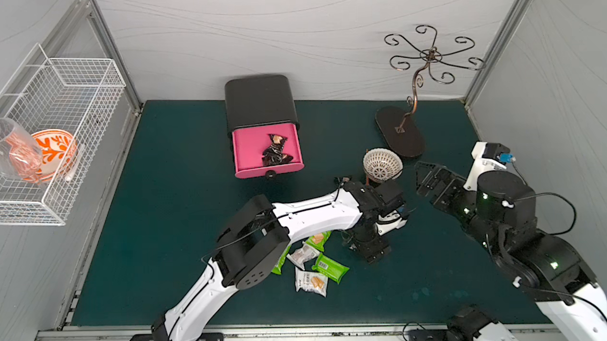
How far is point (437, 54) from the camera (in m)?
0.911
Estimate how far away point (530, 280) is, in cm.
45.2
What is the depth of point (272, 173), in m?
0.900
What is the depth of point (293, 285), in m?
0.834
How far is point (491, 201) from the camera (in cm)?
49.1
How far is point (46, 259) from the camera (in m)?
0.804
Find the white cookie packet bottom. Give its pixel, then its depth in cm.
(310, 281), 82.7 cm
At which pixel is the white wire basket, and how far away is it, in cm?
(48, 125), 75.5 cm
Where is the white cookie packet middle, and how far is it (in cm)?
(306, 253), 87.5 cm
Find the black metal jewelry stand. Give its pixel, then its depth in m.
(406, 142), 1.110 m
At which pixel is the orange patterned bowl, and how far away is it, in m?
(58, 148), 0.687 m
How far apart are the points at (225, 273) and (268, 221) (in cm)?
10.8
